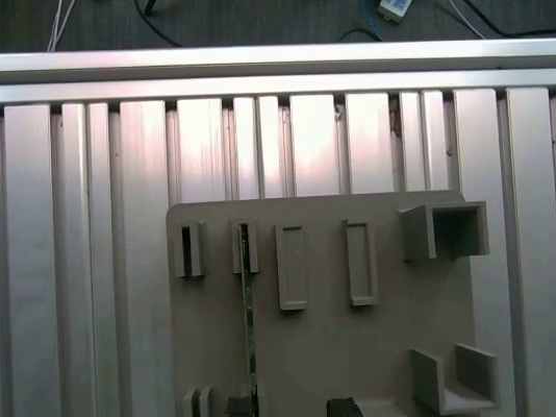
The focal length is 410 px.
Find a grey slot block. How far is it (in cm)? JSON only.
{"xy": [426, 235], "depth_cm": 24.7}
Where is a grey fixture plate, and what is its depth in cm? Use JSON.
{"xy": [335, 336], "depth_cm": 27.9}
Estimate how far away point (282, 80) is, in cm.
29.1
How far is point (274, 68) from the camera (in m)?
0.292
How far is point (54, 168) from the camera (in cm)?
28.6
